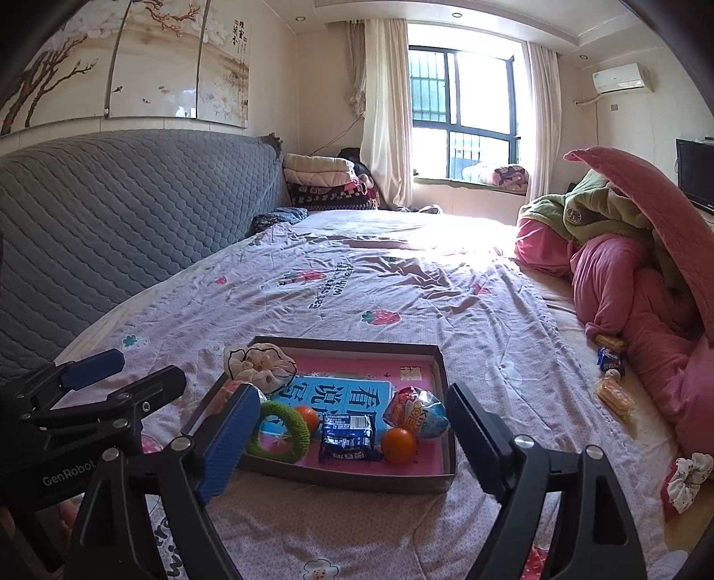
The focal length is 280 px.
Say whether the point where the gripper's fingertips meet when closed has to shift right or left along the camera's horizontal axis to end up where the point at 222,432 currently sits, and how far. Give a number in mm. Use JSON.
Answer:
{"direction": "left", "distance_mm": 46}

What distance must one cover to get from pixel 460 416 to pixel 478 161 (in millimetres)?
3807

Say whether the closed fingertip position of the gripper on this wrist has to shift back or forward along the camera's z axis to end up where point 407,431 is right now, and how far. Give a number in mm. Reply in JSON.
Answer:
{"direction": "forward", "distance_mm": 124}

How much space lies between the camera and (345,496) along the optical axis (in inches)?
8.95

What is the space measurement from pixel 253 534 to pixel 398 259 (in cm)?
75.7

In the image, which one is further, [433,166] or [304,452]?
[433,166]

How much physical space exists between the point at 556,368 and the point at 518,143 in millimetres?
3671

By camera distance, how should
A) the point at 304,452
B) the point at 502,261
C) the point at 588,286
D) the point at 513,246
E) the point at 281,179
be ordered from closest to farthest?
the point at 304,452 → the point at 588,286 → the point at 502,261 → the point at 513,246 → the point at 281,179

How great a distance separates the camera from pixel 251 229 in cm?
135.1

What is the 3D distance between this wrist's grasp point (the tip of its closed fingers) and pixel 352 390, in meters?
0.247

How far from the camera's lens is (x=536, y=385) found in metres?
0.351

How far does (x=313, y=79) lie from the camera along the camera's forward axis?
210.8cm

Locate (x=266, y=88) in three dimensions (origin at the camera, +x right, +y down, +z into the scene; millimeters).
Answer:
(-732, -1870, 1627)

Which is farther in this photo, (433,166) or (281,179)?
(433,166)

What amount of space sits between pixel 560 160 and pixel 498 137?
940 millimetres

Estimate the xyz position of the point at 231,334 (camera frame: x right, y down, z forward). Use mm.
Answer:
(-232, 42, 479)

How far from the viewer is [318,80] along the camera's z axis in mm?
2112

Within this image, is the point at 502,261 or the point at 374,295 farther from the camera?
the point at 502,261

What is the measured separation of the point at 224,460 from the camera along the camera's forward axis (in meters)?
0.074

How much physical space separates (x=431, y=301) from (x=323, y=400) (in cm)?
36.1

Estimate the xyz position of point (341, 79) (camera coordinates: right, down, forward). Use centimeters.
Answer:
(-13.4, -242.8, 209.2)

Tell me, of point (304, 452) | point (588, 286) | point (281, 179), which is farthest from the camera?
point (281, 179)

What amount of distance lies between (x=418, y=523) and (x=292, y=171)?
206.7 cm

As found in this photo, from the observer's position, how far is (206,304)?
1.944 ft

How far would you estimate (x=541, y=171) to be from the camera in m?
2.089

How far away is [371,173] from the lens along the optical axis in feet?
7.866

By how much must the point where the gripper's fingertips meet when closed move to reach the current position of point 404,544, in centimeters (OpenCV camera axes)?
(4.3, 17.0, 4.6)
